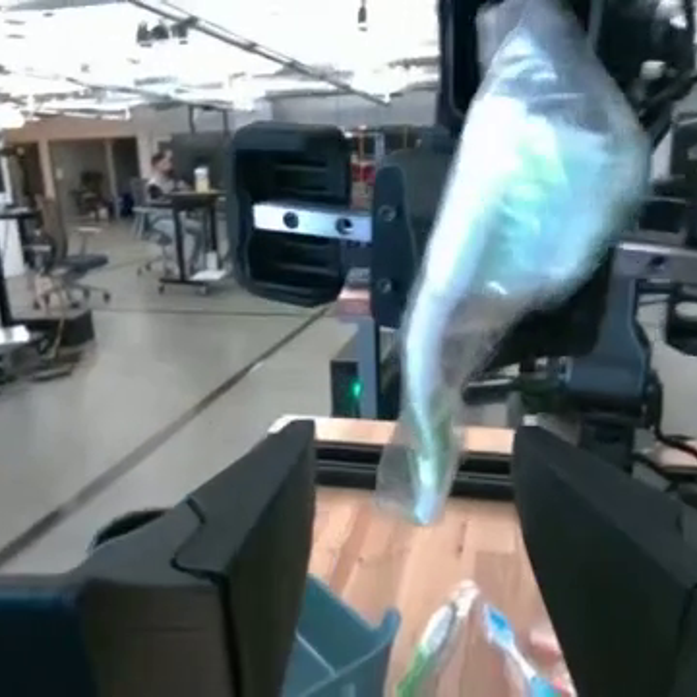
If horizontal pixel positions are counted from the image's right edge, is the toothbrush @ 504,641's value smaller or larger than the gripper's?
smaller
In a 180-degree rotated copy of this photo, is the gripper to the left of the toothbrush @ 504,641?
no
